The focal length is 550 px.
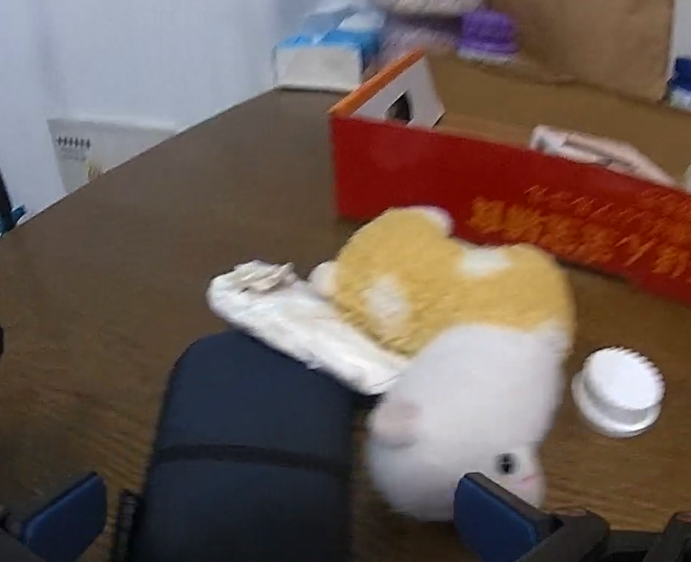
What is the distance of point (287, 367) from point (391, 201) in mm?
157

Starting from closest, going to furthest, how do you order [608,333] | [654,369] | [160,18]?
[654,369]
[608,333]
[160,18]

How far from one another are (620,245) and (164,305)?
25.5 centimetres

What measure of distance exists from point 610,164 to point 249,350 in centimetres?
31.2

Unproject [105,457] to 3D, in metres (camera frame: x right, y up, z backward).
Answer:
(-0.097, -0.070, -0.200)

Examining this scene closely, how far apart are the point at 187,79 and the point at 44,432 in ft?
2.672

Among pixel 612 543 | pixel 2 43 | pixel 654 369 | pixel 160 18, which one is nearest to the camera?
pixel 612 543

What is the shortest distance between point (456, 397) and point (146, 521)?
0.105 metres

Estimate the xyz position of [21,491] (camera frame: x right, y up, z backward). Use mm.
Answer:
(-130, -83, -182)

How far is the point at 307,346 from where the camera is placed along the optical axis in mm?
209

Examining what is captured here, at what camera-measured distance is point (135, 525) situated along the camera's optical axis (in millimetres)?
151

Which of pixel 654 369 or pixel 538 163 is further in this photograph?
pixel 538 163

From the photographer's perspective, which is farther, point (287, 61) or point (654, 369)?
point (287, 61)

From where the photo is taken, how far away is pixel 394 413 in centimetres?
17.1

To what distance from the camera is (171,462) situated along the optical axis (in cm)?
16.5

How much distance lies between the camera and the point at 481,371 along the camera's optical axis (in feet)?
0.580

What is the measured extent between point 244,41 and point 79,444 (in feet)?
2.455

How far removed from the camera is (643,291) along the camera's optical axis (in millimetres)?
296

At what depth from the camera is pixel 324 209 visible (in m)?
0.367

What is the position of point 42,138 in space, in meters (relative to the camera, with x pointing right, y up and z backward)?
(-0.725, 0.370, -1.178)

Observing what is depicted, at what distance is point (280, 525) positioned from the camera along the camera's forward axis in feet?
0.486

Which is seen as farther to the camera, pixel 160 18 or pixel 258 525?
pixel 160 18

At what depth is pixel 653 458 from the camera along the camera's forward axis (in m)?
0.200
